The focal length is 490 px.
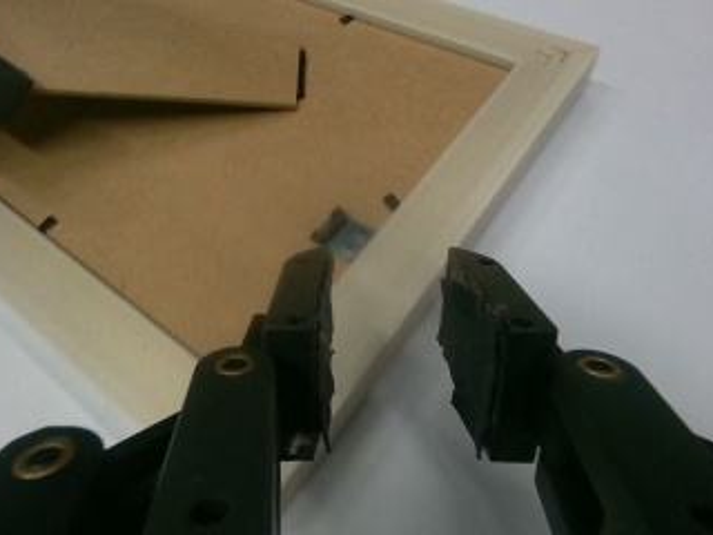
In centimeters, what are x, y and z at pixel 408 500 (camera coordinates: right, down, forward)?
(1.3, 6.0, 12.5)

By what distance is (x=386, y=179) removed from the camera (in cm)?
16.4

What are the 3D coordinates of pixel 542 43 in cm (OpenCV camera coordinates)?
(7.2, -8.6, 18.8)

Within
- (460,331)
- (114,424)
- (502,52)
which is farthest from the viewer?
(502,52)

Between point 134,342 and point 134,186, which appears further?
point 134,186

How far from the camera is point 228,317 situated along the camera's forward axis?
129 millimetres

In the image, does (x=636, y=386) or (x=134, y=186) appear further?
(x=134, y=186)

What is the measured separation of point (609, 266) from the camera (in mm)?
157

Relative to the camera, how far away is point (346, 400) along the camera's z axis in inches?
4.20

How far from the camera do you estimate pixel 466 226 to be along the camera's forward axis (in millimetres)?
145

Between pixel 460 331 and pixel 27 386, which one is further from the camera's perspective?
pixel 27 386

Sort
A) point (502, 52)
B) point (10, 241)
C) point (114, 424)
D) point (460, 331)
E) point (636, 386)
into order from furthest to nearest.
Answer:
point (502, 52) > point (10, 241) > point (114, 424) > point (460, 331) > point (636, 386)

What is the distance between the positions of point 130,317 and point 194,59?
0.107m

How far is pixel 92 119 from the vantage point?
0.190m

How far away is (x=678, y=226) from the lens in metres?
0.164

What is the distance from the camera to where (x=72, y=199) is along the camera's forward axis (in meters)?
0.168

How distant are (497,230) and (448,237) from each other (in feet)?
0.109

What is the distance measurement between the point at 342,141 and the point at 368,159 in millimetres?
13

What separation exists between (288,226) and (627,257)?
109 mm

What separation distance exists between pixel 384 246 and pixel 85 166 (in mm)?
120

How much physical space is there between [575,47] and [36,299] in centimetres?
20.7

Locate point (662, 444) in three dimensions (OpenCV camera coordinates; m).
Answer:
(0.034, 0.020, 0.055)

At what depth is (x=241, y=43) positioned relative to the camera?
198mm
